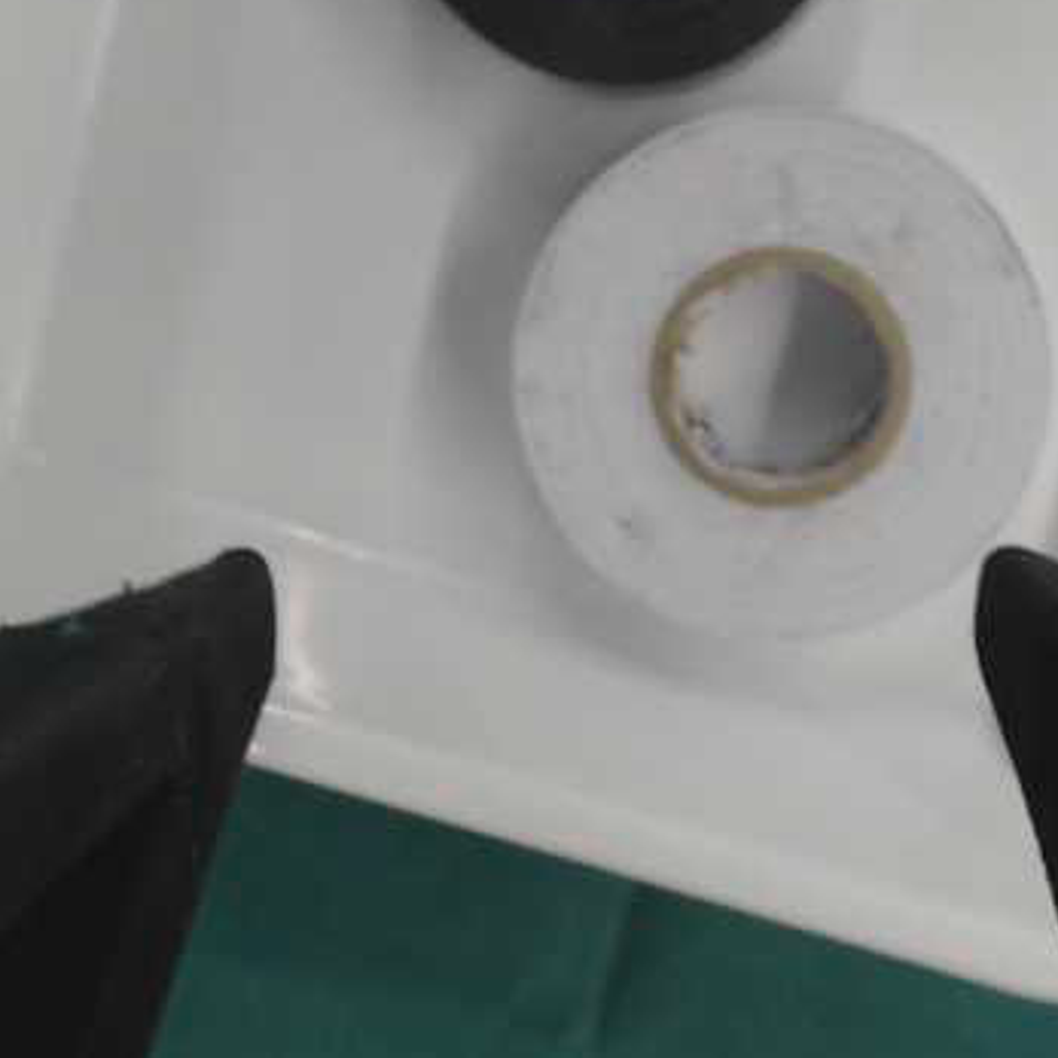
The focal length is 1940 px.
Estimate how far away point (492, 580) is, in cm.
30.3
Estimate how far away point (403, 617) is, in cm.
30.4
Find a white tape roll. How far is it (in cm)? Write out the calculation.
Position in the image: (785, 364)
Edge pixels: (516, 375), (1047, 375)
Size in pixels = 1047 - 516 = 531 px
Physical size ≈ 7.9 cm
Depth = focal length · physical size / size in pixels = 1940 · 7.9 / 531 = 28.9 cm
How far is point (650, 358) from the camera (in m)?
0.286
